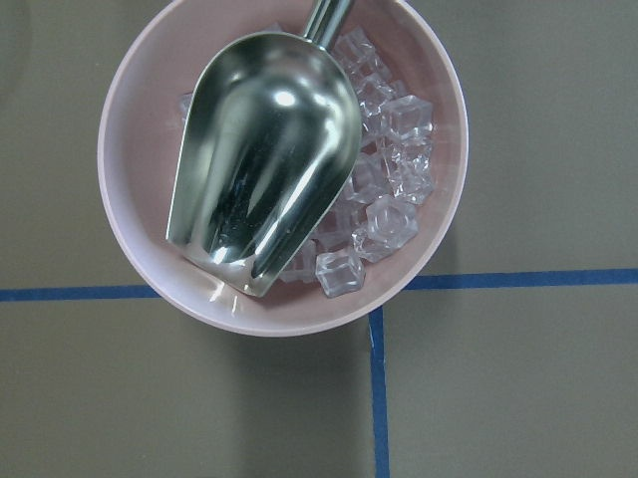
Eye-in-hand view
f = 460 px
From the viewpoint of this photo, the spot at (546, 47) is 12.4 inches away.
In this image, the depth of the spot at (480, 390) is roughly 12.3 inches.
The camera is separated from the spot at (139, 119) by 10.9 inches.
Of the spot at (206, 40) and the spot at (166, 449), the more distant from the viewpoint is the spot at (166, 449).
